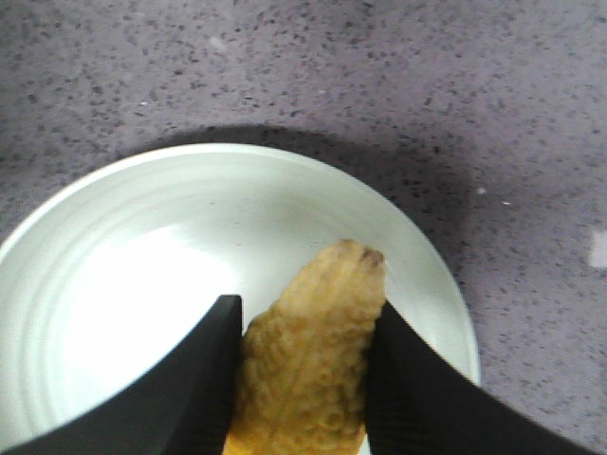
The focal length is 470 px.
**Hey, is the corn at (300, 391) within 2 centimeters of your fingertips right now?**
No

